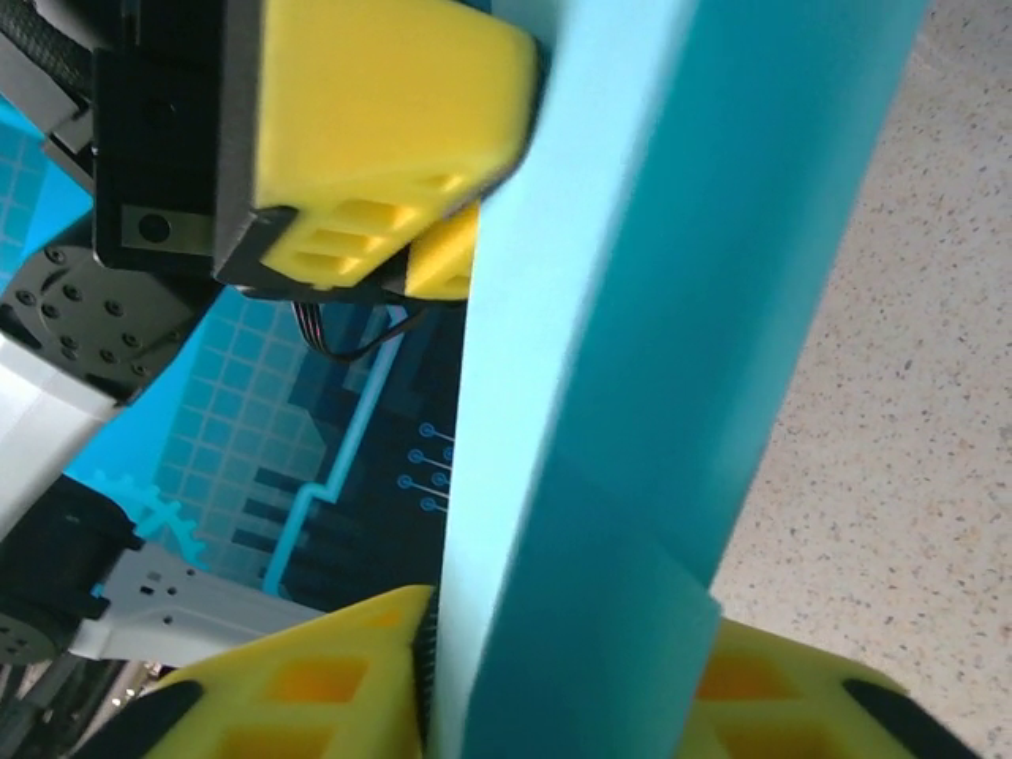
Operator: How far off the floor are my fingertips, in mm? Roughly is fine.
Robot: The tool tip's height over the floor is 221 mm.
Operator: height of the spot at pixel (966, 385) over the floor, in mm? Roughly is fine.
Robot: Relative to the floor, the height of the spot at pixel (966, 385) is 0 mm.
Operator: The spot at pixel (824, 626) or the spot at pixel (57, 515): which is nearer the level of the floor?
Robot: The one that's lower is the spot at pixel (824, 626).
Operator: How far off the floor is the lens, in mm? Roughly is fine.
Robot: The camera is 259 mm above the floor.
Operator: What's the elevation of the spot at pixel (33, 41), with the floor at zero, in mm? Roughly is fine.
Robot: Relative to the floor, the height of the spot at pixel (33, 41) is 369 mm.
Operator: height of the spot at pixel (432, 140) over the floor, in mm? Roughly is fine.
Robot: The spot at pixel (432, 140) is 258 mm above the floor.
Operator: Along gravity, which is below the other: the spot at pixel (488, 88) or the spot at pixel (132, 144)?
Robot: The one that's lower is the spot at pixel (488, 88).
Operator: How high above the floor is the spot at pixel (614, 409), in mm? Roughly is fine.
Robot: The spot at pixel (614, 409) is 238 mm above the floor.
